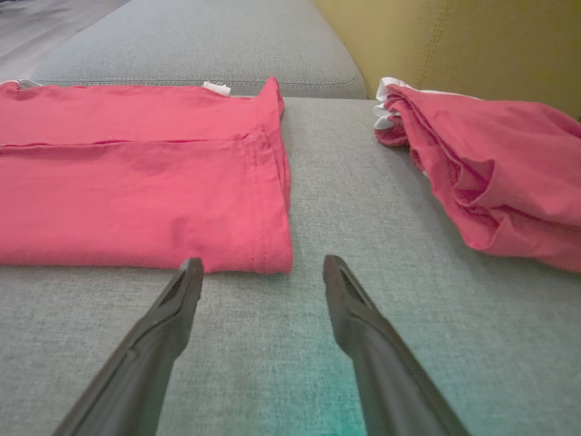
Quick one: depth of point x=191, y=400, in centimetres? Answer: 9 cm
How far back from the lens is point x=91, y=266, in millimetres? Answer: 124 mm
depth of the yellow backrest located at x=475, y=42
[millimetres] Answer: 402 mm
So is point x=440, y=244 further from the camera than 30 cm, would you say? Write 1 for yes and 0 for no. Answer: 0
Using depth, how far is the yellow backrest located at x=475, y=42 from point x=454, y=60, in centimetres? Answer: 3 cm
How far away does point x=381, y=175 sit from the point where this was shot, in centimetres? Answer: 21 cm
